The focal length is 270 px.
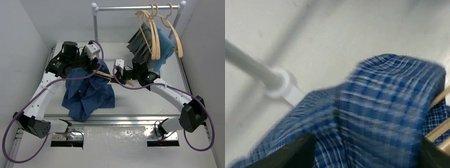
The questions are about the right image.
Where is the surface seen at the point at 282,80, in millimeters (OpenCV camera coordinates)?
(-98, -6, 500)

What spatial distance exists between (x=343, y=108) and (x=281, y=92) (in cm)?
36.9

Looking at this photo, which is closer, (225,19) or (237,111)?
(237,111)

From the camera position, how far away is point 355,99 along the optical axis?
13.9cm

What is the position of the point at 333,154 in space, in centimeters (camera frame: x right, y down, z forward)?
(-0.2, 3.8, 14.7)

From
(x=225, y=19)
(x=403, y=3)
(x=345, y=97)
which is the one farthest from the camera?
(x=225, y=19)

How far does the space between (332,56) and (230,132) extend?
24.3 centimetres

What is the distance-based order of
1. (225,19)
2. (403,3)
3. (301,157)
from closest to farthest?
(301,157)
(403,3)
(225,19)

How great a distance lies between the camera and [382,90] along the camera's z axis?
13.6 cm

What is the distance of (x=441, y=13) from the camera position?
48.8cm

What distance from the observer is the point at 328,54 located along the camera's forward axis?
20.65 inches

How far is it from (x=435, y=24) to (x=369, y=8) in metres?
0.13

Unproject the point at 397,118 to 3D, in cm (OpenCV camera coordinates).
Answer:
(2.8, 1.6, 12.4)

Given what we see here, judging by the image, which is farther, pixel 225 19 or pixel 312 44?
pixel 225 19

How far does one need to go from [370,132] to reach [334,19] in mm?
437

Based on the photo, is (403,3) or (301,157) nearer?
(301,157)

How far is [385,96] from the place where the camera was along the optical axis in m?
0.13

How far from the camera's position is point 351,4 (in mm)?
540

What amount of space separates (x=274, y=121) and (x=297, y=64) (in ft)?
0.38

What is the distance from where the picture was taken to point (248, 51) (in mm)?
571

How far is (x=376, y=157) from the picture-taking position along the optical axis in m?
0.13

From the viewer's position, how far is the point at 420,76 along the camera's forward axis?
140 millimetres

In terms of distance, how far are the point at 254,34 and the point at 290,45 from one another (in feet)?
0.28
